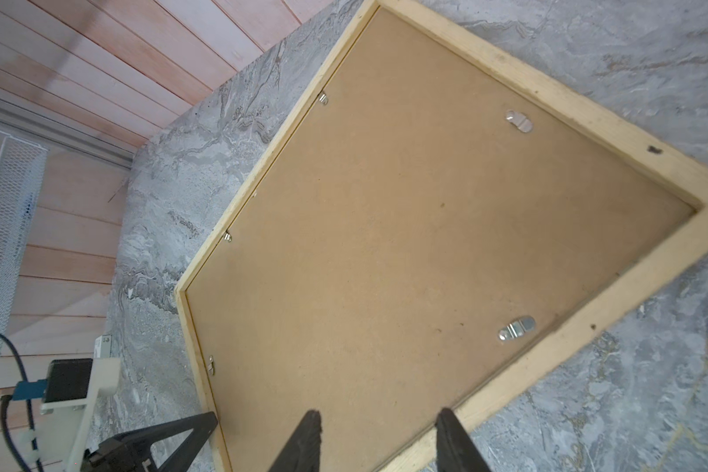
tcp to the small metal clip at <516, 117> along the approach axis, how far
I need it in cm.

about 16.2cm

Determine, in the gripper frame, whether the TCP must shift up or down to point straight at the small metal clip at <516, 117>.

up

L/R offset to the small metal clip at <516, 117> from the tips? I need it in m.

0.100m to the right

